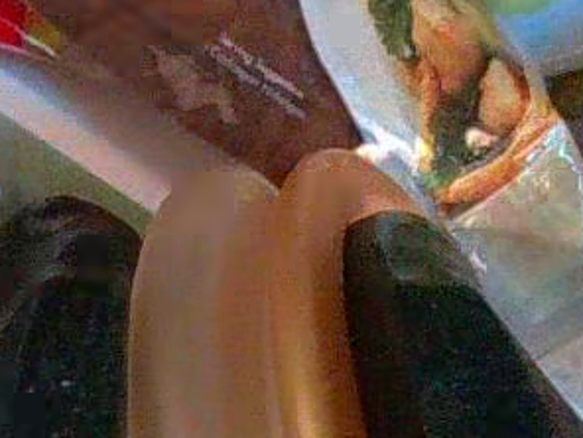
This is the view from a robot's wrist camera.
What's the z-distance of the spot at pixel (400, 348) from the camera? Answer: 7.2 centimetres
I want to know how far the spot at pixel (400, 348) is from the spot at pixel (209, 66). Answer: 9.5 centimetres
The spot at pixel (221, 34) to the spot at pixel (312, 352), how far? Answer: 9.4 centimetres
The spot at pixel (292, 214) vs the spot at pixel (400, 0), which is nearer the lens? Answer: the spot at pixel (292, 214)
